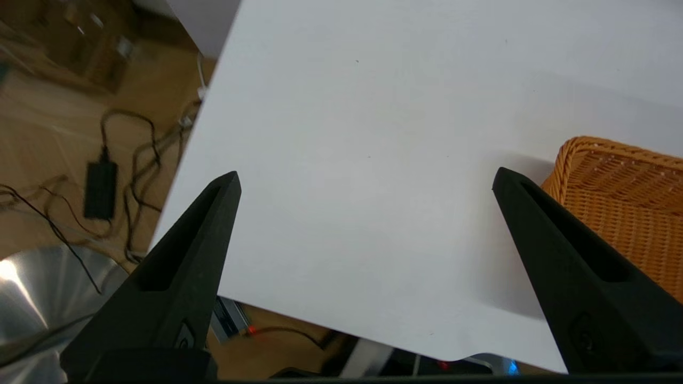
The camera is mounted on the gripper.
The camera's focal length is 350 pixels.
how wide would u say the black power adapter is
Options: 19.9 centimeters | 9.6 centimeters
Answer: 9.6 centimeters
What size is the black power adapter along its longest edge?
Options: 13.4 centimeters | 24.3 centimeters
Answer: 24.3 centimeters
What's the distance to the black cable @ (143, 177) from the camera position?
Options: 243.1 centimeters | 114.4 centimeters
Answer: 114.4 centimeters
